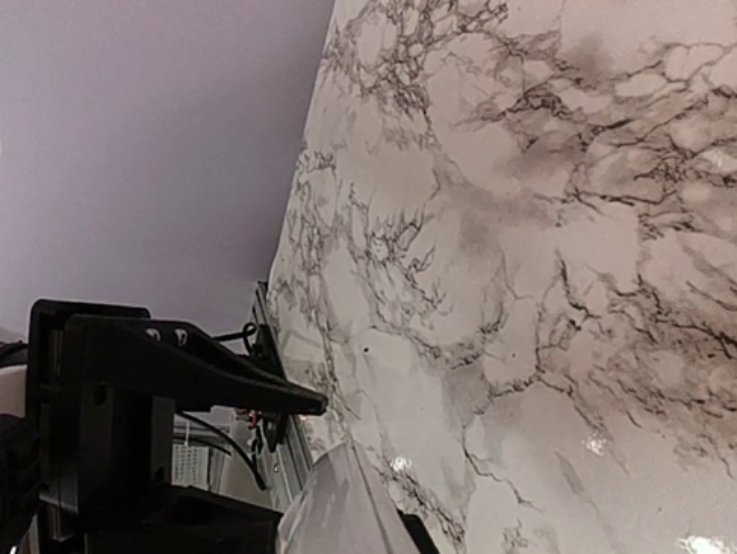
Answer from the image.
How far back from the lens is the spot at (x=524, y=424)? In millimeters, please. 198
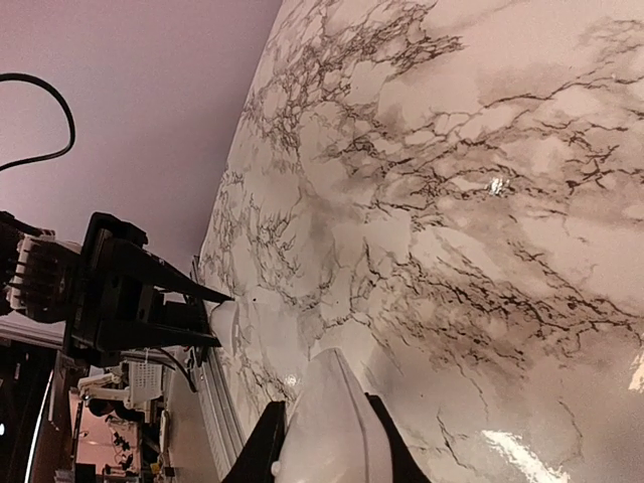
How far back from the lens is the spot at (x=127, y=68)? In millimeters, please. 585
